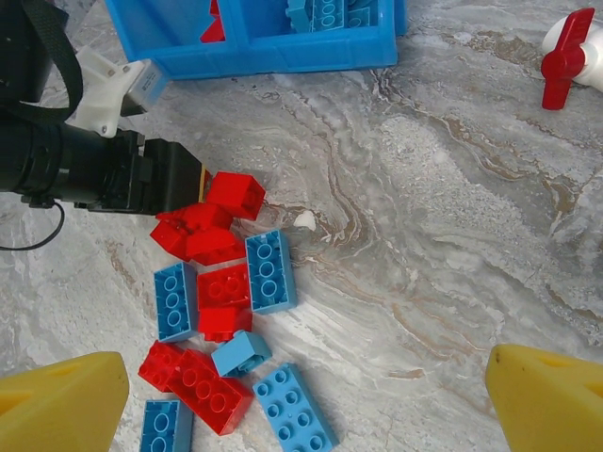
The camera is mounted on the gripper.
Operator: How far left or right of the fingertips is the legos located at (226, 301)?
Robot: 6.3 cm left
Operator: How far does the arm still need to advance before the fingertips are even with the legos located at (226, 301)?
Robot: 17.8 cm
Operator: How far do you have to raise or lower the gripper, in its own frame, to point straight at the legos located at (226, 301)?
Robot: 11.3 cm down
